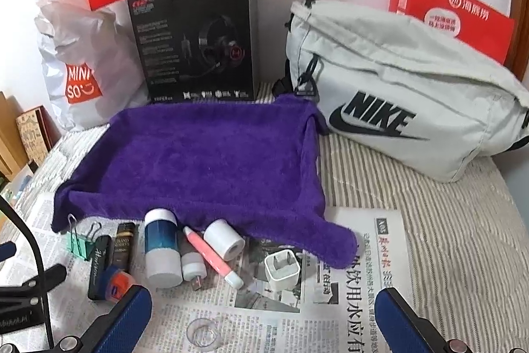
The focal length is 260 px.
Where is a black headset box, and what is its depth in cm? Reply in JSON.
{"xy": [194, 42], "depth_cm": 36.1}
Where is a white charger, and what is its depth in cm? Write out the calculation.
Position in the image: (282, 269)
Edge pixels: (278, 251), (287, 290)
Size in the image = √((287 - 278)² + (290 - 251)²) = 40 px
Real size ≈ 3.6 cm
Depth = focal length · real size / size in the image = 260 · 3.6 / 40 = 23.4 cm
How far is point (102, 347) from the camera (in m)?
0.063
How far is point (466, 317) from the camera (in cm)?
19.9
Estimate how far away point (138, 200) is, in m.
0.265
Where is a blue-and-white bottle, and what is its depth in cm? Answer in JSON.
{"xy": [161, 244], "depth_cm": 23.3}
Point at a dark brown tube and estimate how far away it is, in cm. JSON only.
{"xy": [125, 249], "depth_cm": 25.9}
